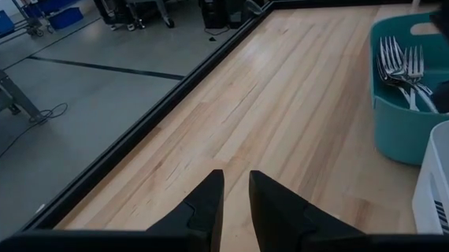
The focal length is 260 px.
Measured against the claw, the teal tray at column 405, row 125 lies right.
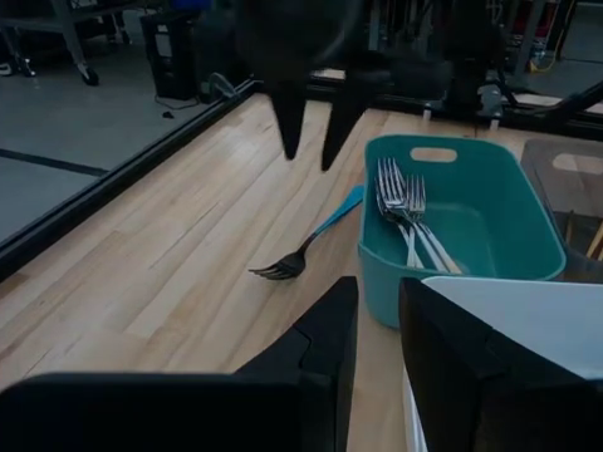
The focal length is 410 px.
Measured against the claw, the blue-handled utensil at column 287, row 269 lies left.
